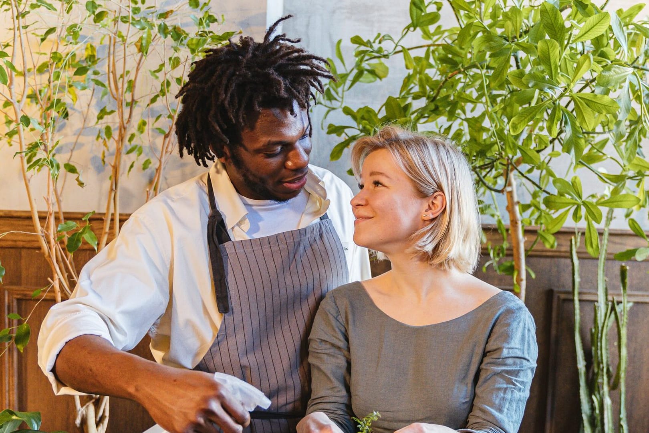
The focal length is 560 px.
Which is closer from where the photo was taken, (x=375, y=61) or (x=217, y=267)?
(x=217, y=267)

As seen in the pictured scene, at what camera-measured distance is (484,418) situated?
1099 millimetres

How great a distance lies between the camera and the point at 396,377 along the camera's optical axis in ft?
3.95

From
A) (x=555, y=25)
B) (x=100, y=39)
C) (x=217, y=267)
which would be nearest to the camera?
(x=555, y=25)

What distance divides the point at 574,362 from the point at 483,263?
1.60 ft

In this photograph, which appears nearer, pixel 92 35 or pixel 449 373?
pixel 449 373

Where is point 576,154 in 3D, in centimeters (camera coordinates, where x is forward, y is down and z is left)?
(104, -12, -47)

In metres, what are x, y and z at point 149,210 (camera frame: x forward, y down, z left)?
(1.30, -0.01, 0.41)

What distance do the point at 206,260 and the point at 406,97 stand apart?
0.72m

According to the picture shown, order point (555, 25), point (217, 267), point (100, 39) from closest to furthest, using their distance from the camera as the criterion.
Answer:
point (555, 25), point (217, 267), point (100, 39)

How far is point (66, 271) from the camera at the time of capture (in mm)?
2012

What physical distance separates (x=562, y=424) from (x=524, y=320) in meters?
1.07

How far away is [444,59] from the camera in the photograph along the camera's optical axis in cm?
143

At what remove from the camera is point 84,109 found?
195 cm

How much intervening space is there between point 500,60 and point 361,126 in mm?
687

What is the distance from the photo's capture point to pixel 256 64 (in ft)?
4.42

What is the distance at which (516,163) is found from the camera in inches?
65.6

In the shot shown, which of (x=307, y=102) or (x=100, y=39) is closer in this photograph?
(x=307, y=102)

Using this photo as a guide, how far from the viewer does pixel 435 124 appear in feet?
5.79

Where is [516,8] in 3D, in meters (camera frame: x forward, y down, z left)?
(1.18, -0.44, -0.41)

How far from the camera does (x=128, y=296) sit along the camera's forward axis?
47.0 inches

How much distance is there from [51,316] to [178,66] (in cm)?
93

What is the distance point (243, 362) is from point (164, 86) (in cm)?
96
